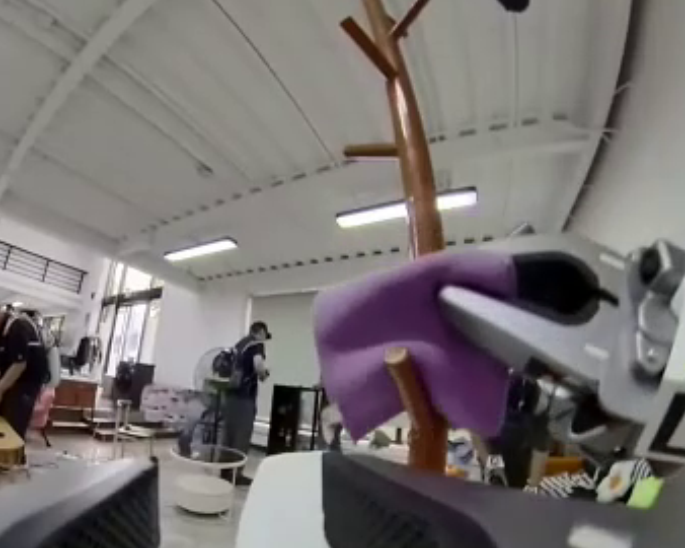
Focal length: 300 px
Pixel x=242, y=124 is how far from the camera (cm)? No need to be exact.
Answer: 205 cm
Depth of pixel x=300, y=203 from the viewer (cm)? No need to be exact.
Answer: 304 cm
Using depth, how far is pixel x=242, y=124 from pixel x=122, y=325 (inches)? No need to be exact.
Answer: 151 in
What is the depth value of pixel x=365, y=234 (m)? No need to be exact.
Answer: 3.71 m
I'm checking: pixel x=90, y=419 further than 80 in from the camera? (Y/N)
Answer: Y
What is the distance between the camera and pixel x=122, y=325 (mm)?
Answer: 3919 mm
